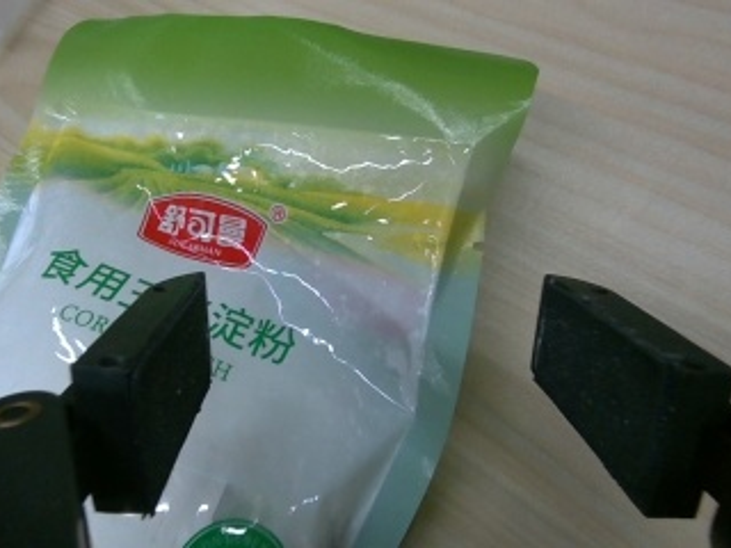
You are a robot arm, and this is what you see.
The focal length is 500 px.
How far does the point at x=510, y=240 sit from the point at x=119, y=476 (metres)? No need to be exact.
0.11
Could you estimate how far the pouch at x=234, y=295 is from the camera (metres)? No need to be exact.
0.13
what's the real distance the point at x=480, y=448 to the pouch at x=234, y=295
Answer in metres. No need to be exact.
0.08
From this vantage point, how far off is the point at x=510, y=240 (metres)? No need to be exact.
0.14
Please identify which of the point at x=352, y=215 and the point at x=638, y=51 is nearest the camera.
point at x=352, y=215
please estimate depth for the point at x=643, y=140
Answer in metres. No need to be exact.
0.14
